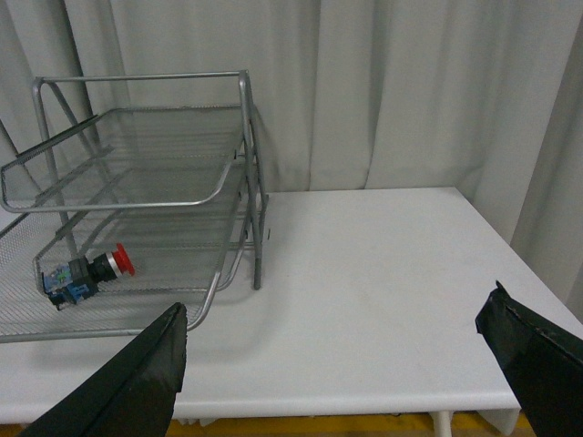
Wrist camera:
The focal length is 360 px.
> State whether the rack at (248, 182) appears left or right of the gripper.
left
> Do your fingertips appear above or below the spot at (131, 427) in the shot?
above
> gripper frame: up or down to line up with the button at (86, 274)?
down
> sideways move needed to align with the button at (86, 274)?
left by 21.4 cm
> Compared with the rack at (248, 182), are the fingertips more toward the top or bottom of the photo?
bottom
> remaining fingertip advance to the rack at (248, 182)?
around 38.1 cm
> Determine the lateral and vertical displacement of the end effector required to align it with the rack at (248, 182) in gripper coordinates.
left by 6.9 cm, then down by 13.1 cm
